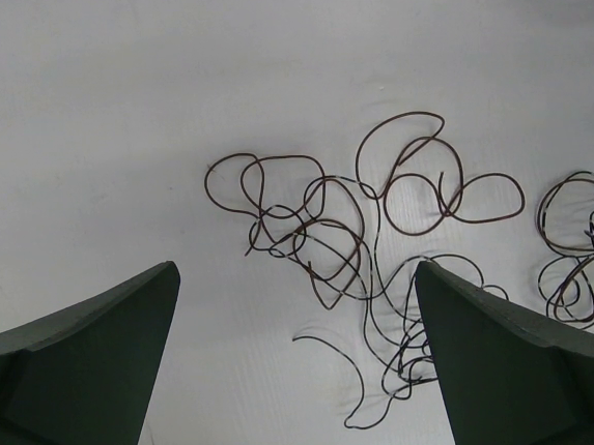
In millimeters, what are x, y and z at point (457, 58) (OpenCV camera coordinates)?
(113, -116, 284)

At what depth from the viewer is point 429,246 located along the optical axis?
292 millimetres

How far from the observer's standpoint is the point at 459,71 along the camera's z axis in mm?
285

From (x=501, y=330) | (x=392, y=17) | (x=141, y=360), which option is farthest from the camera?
(x=392, y=17)

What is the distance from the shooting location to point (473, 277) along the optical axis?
0.292 meters

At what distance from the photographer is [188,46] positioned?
0.949ft

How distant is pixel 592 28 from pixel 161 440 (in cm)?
43.3

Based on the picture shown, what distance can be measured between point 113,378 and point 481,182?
0.267 m

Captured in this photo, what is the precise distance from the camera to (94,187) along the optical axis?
0.975ft

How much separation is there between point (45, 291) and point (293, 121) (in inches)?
8.82

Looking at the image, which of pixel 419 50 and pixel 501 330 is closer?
pixel 501 330

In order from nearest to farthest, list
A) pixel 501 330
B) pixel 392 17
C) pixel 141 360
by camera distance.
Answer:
1. pixel 501 330
2. pixel 141 360
3. pixel 392 17

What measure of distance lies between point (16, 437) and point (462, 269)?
28.0 centimetres

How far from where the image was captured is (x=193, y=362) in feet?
0.990

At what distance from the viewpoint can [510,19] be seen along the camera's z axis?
11.08 inches

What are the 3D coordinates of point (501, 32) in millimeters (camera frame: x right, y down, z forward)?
(143, -133, 282)

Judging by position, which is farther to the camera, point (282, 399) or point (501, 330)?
point (282, 399)

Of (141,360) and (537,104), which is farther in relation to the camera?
(537,104)

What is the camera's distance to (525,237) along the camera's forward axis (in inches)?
11.40

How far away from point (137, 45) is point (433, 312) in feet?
0.898

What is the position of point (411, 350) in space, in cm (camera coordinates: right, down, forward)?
(8.4, 9.4, 29.6)

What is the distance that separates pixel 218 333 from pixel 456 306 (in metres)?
0.222

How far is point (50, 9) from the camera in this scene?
0.955ft
